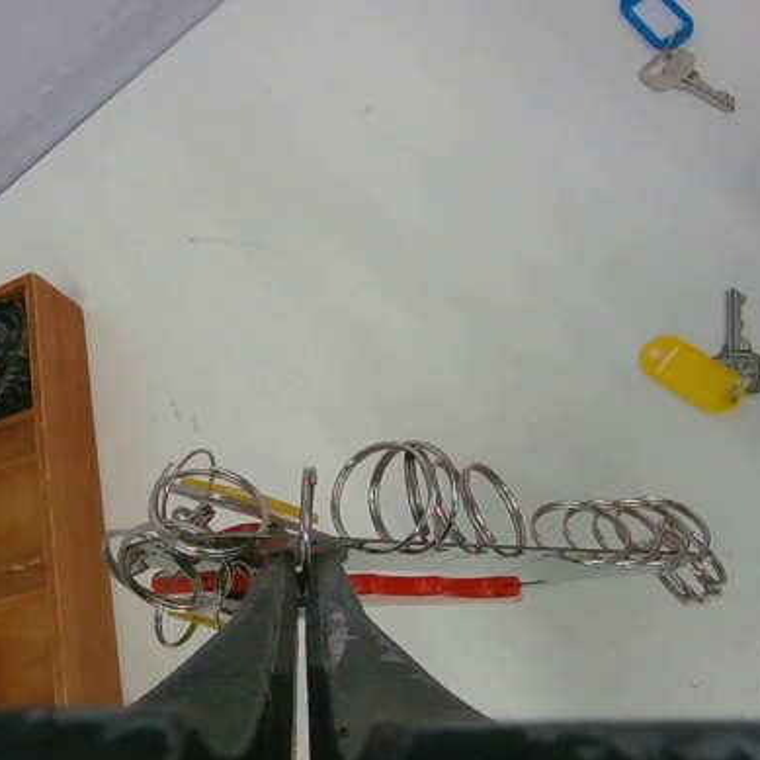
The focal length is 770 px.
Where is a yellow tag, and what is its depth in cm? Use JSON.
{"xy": [700, 380], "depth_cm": 34.2}
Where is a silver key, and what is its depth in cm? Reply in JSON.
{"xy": [739, 352], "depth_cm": 34.3}
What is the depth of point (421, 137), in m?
0.433
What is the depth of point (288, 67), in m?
0.481
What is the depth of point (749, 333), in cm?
34.5
